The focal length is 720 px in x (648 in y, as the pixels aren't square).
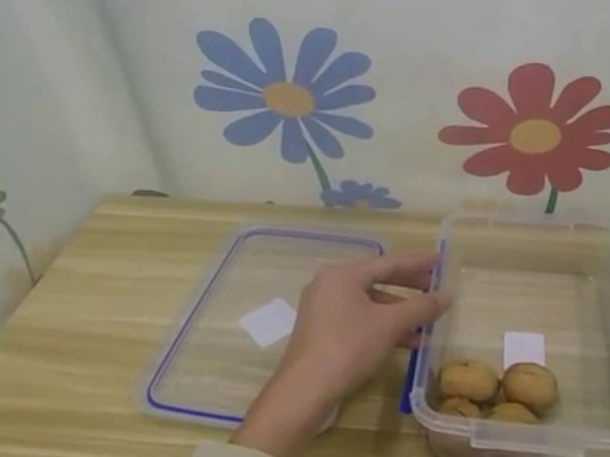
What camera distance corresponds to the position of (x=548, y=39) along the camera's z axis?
1.634ft

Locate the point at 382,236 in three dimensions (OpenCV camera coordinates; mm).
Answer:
(71, 7, 651)

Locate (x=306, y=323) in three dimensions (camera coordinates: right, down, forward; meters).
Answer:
(0.003, 0.063, 0.458)

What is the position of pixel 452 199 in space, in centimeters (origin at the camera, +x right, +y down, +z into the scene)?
(13.6, -2.9, 65.3)

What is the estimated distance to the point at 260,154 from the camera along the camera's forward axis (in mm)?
667

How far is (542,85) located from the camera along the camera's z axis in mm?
529

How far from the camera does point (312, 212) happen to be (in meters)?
0.704

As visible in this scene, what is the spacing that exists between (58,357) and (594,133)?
45.9 cm

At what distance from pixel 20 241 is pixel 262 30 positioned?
29.7 cm

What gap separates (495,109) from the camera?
561 millimetres

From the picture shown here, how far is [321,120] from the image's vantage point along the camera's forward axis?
61.3 centimetres

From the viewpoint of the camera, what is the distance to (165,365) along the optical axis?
575 millimetres

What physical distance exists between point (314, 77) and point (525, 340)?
0.282 metres

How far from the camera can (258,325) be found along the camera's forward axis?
1.968 ft

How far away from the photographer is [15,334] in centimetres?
62.1

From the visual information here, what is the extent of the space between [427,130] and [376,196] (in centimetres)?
10.5
